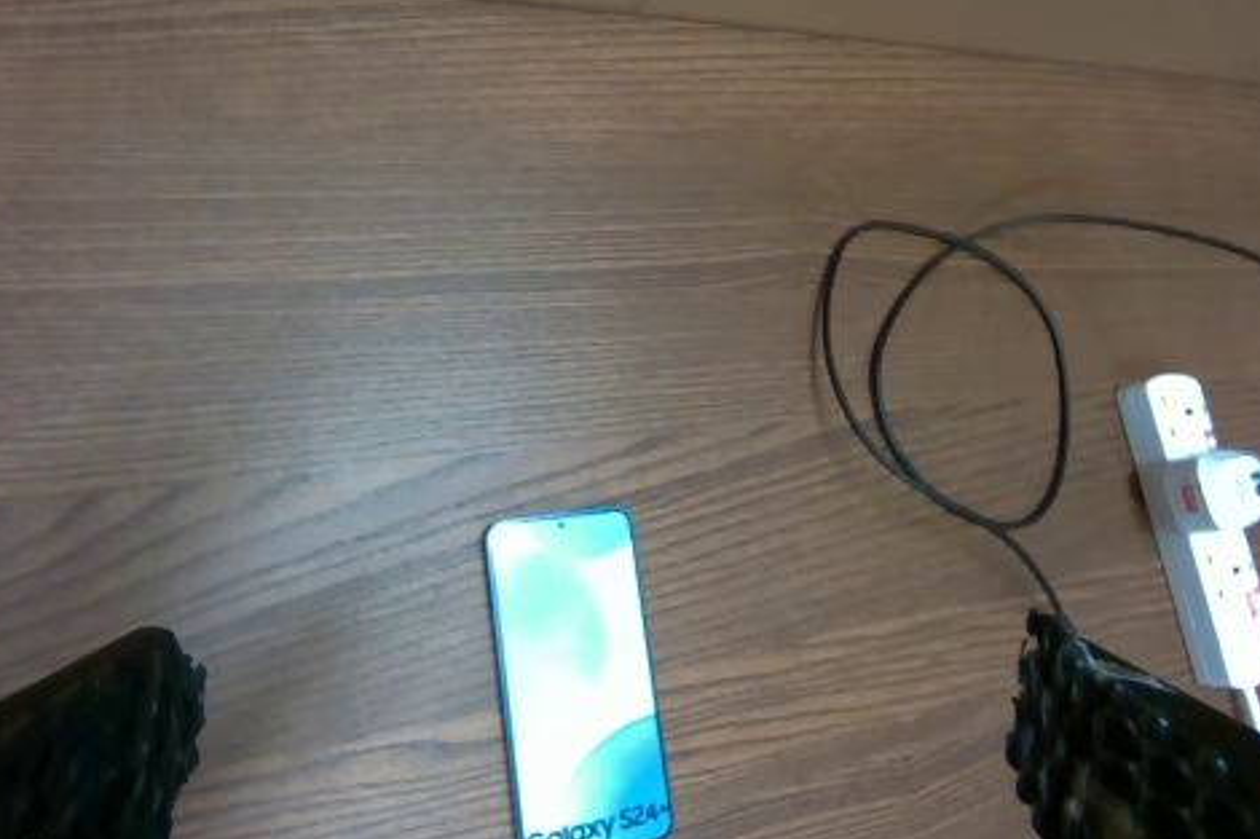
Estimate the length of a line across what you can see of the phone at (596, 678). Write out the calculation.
Real span ≈ 7.4 cm
Endpoints: (503, 690), (652, 672)
Span in the image = √((652 − 503)² + (690 − 672)²) = 150 px
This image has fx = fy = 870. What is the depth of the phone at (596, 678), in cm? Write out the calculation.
Depth = focal length × real span / span in the image = 870 × 7.4 / 150 = 42.9 cm
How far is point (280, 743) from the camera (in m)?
0.37
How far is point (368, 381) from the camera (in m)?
0.42
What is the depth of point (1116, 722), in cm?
7.9
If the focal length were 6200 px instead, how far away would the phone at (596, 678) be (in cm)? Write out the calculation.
Depth = focal length × real span / span in the image = 6200 × 7.4 / 150 = 305.9 cm
